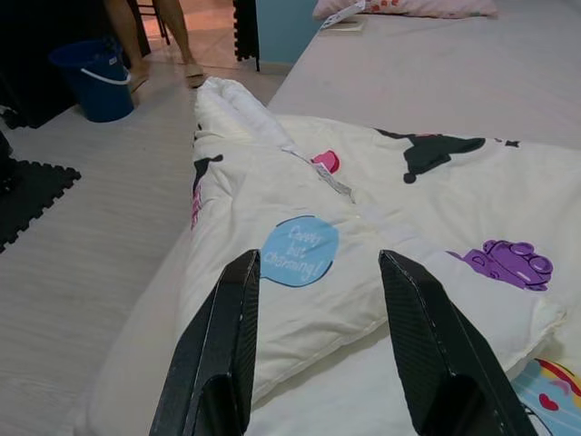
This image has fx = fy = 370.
Guess how far the spot at pixel [525, 149] is from the lens. Write numbers in words. -> sixty-one centimetres
Tell me the distance from the viewpoint to the spot at pixel [529, 163]. Write numbers in words. -> fifty-nine centimetres
I'm trying to tell which is farther from the camera, the spot at pixel [270, 139] or the spot at pixel [346, 272]. -> the spot at pixel [270, 139]
Of the spot at pixel [255, 125] and the spot at pixel [320, 262], which sits deeper in the scene? -> the spot at pixel [255, 125]
Can you measure the spot at pixel [255, 125] to the spot at pixel [346, 272]? Write numbers in words. -> thirty-seven centimetres
For this image, determine the depth of the spot at pixel [383, 381]. Write numbers in words. -> twenty-nine centimetres
